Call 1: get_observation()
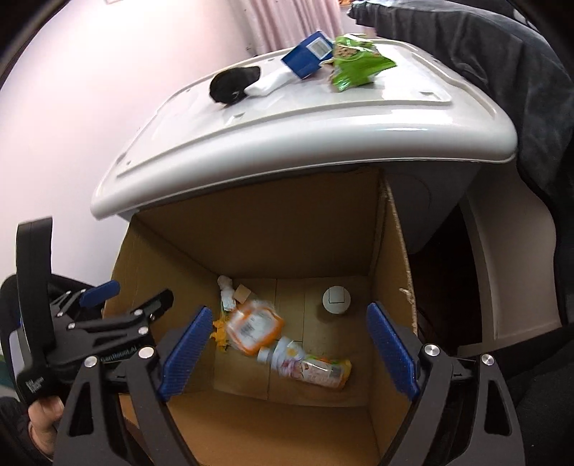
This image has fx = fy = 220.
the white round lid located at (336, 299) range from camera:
365mm
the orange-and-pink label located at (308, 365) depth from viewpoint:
371mm
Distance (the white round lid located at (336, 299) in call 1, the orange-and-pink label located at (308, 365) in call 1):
139mm
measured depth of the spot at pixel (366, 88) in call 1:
190mm
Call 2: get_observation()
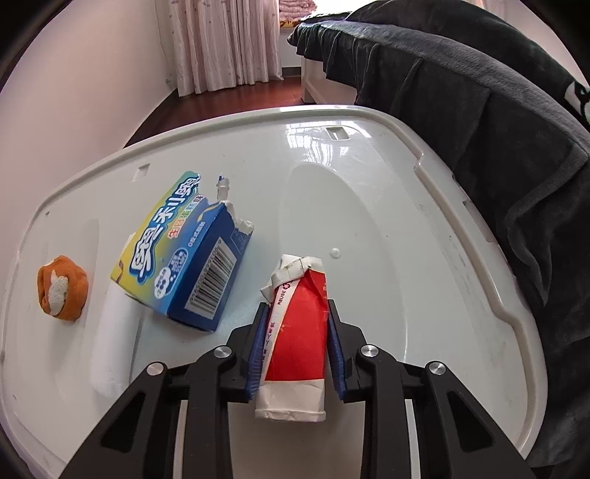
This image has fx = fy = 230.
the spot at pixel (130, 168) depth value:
211mm
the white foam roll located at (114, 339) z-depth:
111mm
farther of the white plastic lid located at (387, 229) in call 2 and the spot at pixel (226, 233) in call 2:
the white plastic lid located at (387, 229) in call 2
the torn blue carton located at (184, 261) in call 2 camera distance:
91mm
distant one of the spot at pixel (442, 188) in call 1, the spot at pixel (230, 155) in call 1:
the spot at pixel (442, 188) in call 1
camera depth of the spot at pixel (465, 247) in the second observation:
146mm
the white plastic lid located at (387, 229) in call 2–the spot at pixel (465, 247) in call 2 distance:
71mm
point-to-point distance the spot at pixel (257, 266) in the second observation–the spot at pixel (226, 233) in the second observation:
37mm
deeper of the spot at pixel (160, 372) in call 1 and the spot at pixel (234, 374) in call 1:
the spot at pixel (234, 374) in call 1
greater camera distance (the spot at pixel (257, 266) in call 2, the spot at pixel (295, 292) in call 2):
the spot at pixel (257, 266) in call 2
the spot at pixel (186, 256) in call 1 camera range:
411mm
